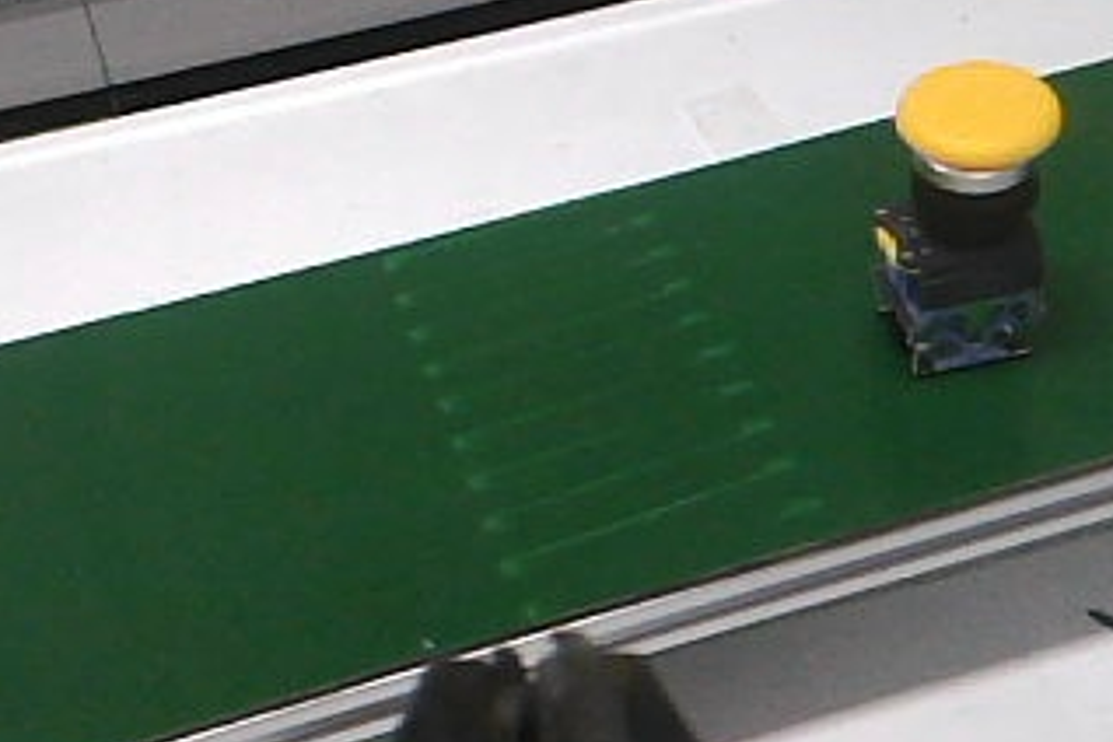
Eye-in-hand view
- How wide is the yellow button seen at (974, 117), so I know how far to open the claw?
(A) 0.4 cm (B) 3.8 cm (C) 1.8 cm (D) 0.9 cm
- B
- Find the depth of the yellow button seen at (974, 117).
(A) 20.9 cm (B) 41.2 cm (C) 5.4 cm (D) 10.7 cm
- B
